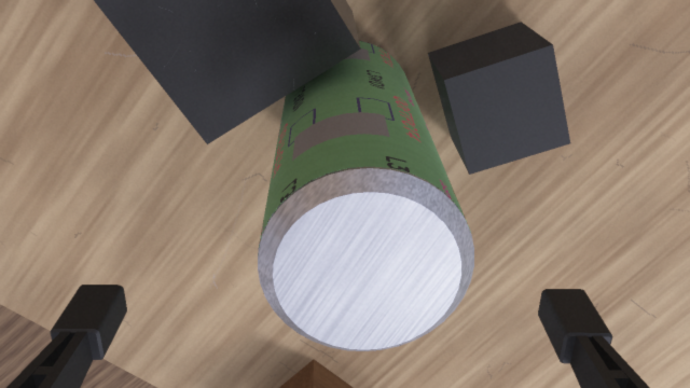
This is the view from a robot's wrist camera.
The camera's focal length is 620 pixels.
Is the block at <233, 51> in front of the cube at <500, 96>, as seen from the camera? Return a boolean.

true

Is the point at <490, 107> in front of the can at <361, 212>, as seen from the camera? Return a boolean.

false

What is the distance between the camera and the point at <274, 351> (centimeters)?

32.9 centimeters

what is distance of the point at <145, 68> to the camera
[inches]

10.2 inches

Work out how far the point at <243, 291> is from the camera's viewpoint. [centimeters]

31.1 centimeters

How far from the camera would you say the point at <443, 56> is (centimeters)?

24.8 centimeters

